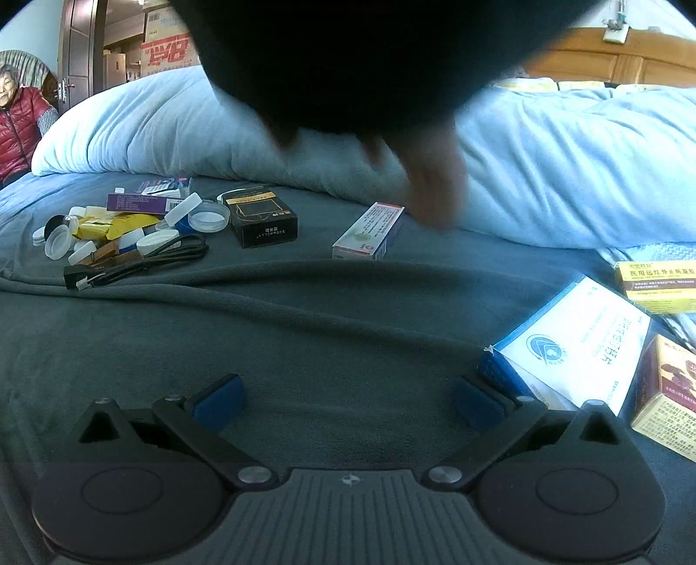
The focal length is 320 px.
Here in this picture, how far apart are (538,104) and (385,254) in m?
0.260

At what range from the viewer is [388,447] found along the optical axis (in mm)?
124

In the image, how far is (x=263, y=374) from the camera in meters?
0.151

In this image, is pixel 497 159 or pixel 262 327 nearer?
pixel 262 327

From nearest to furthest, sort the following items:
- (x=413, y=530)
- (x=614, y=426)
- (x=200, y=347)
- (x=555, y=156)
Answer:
(x=413, y=530)
(x=614, y=426)
(x=200, y=347)
(x=555, y=156)

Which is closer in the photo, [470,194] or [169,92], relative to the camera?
[470,194]

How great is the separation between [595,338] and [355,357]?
0.141 metres

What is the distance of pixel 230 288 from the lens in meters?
0.208

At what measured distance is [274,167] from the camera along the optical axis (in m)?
0.391

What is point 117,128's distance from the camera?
1.518ft

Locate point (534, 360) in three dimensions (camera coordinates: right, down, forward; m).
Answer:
(0.088, 0.026, 0.133)

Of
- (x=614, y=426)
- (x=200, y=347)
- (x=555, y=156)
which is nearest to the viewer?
(x=614, y=426)

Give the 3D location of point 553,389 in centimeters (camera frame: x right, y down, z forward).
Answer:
(9.0, 3.7, 11.8)

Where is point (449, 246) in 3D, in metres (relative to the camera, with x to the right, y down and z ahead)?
(0.093, -0.054, 0.284)

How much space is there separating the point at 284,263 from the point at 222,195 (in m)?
0.151

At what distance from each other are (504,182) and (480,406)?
26.9 cm

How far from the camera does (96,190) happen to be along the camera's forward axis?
423 millimetres

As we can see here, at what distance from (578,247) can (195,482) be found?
15.39 inches

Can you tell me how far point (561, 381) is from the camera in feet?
0.400

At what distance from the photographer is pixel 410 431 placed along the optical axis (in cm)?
13.0

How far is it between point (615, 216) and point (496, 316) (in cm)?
21.4

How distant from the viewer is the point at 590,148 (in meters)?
0.231

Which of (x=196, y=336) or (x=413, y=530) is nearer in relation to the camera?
(x=413, y=530)
